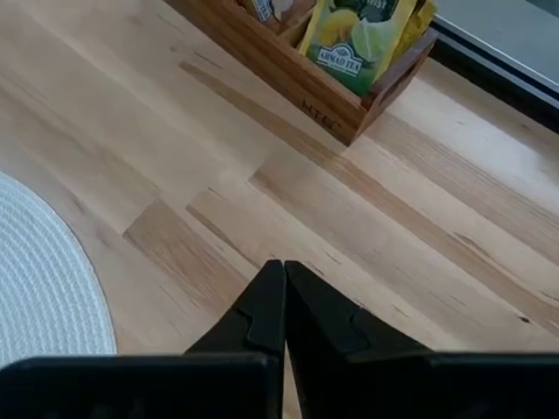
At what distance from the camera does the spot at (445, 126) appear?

12.1 inches

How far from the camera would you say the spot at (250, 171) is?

11.2 inches

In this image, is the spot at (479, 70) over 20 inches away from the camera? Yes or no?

no

